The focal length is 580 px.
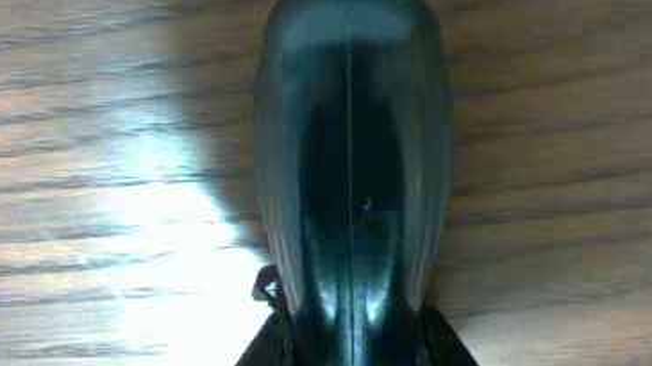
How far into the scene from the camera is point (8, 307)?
100 mm

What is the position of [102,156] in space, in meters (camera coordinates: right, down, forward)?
(-0.032, -0.004, 0.084)

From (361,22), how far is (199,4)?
2.1 cm

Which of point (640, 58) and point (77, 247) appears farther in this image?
point (77, 247)

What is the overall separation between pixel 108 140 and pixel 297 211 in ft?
0.10

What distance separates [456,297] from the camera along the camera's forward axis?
0.305 feet

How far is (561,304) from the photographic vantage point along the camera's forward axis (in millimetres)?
93

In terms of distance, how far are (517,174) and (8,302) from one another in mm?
85

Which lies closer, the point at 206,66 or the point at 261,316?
the point at 206,66

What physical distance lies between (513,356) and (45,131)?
8.2cm

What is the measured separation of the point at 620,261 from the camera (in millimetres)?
88

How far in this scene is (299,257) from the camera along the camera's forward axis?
79 millimetres

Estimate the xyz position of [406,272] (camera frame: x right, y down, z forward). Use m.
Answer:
(0.011, 0.012, 0.079)

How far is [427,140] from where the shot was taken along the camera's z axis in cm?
7.4

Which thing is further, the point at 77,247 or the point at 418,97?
the point at 77,247

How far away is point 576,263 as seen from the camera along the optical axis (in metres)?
0.09

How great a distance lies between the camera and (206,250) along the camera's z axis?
0.09 m

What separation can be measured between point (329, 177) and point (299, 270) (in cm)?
1.4

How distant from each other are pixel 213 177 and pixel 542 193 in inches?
1.88

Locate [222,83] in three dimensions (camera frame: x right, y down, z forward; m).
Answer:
(-0.014, -0.014, 0.078)

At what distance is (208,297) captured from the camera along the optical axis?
3.79 inches
